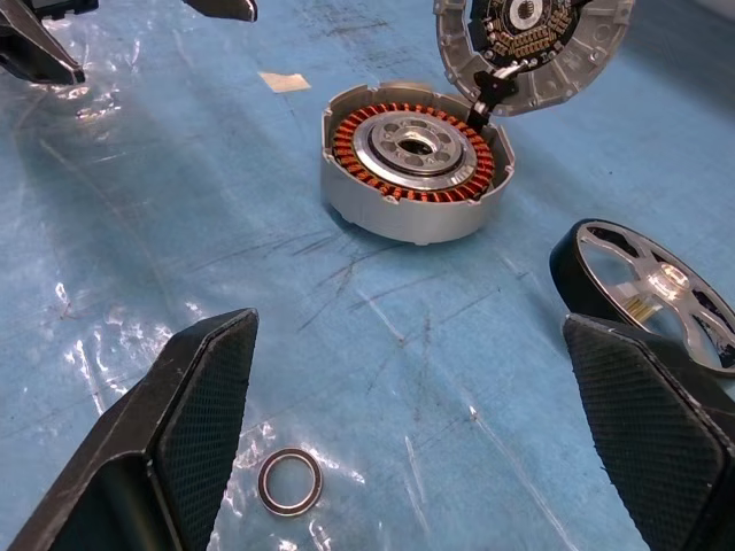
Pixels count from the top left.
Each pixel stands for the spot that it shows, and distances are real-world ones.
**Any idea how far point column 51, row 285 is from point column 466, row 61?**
about 20.9 cm

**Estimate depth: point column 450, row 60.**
about 22.7 cm

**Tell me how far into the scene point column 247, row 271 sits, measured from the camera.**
about 18.4 cm

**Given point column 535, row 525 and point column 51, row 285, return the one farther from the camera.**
point column 51, row 285

